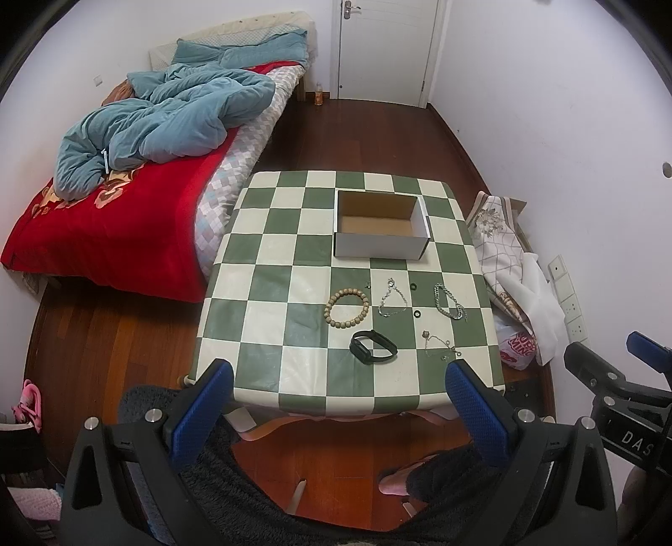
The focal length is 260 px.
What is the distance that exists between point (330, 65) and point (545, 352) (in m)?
2.53

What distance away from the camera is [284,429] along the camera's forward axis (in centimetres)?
71.9

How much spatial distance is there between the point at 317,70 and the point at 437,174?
1.50m

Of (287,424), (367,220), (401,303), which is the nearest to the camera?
(401,303)

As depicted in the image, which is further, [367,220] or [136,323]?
[136,323]

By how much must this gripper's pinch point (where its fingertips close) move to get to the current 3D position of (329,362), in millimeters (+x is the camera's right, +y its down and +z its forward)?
(-15, 91, 275)

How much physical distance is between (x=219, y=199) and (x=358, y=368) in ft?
1.72

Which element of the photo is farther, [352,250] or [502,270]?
[502,270]

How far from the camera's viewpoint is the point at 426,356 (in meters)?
0.41

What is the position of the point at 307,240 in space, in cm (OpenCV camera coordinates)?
(-6.4, -9.3, 52.8)

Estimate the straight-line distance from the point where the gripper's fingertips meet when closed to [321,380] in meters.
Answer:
0.29

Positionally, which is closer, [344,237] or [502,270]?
[344,237]

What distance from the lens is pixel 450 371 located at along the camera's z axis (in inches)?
4.13

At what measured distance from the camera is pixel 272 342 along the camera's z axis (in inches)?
16.43

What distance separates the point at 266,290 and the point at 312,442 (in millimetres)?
545

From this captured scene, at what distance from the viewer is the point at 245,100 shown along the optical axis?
58.6 centimetres

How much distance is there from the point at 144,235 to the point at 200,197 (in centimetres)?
19.0

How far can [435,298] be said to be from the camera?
0.47 metres

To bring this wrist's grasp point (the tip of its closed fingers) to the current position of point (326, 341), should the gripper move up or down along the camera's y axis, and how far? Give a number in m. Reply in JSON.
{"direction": "down", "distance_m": 0.059}

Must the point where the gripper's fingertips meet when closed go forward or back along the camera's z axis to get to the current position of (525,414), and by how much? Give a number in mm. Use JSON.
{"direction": "back", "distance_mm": 67}

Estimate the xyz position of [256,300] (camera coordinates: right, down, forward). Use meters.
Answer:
(-0.150, 0.028, 0.455)

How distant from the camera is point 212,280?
0.47 metres

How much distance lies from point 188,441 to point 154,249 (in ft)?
2.24

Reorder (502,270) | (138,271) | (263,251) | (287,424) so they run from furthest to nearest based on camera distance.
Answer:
(502,270), (287,424), (138,271), (263,251)

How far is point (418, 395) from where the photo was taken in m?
0.38

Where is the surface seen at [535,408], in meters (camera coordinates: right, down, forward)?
(0.788, 0.492, 0.713)

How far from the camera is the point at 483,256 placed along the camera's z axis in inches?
33.20
